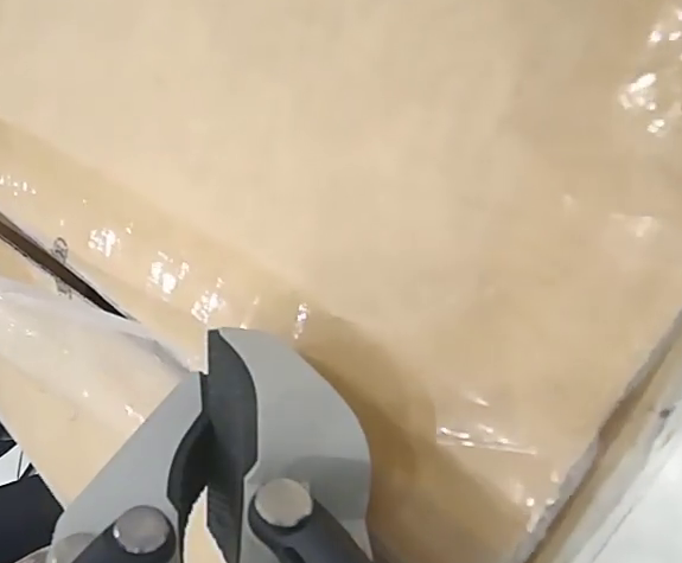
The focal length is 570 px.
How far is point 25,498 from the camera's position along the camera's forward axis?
0.895 m

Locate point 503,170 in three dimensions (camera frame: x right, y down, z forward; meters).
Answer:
(0.025, -0.017, 0.097)

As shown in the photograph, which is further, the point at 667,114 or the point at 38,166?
the point at 38,166

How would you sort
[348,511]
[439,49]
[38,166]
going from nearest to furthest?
[348,511], [439,49], [38,166]

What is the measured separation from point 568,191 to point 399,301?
29mm

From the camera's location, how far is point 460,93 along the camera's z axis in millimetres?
103

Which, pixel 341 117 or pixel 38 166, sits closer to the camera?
pixel 341 117

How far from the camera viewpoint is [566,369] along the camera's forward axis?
0.082 meters

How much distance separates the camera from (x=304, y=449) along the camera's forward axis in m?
0.084

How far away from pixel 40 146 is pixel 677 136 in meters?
0.159

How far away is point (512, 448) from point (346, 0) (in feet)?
0.284

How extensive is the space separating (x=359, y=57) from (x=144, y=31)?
60mm

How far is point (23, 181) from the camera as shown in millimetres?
171

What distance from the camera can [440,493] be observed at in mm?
91

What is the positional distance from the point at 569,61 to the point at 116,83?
10.5 cm

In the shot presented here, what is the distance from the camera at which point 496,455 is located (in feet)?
0.281

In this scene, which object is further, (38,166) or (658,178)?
(38,166)

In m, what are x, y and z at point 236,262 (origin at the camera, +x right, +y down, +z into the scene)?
(-0.022, -0.003, 0.116)

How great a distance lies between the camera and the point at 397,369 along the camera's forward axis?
0.314ft

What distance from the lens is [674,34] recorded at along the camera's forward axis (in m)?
0.085

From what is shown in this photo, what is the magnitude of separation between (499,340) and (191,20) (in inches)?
3.88

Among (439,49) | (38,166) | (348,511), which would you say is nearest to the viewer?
(348,511)

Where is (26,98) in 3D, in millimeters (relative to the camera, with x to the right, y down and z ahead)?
(-99, -58, 171)
